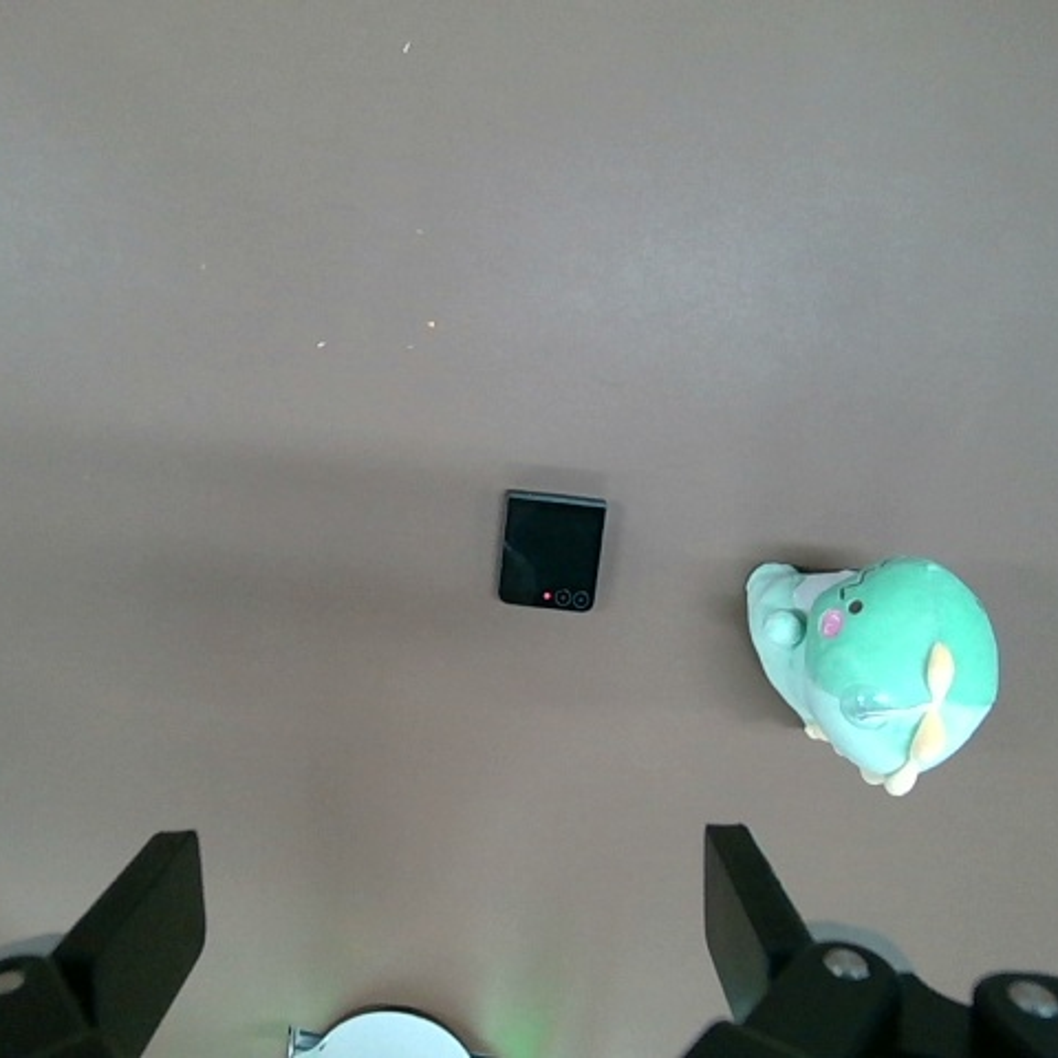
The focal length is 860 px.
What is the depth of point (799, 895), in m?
0.676
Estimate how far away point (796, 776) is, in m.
0.655
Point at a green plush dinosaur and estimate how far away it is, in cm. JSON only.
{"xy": [880, 660], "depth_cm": 45.7}
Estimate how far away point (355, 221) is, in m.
0.590
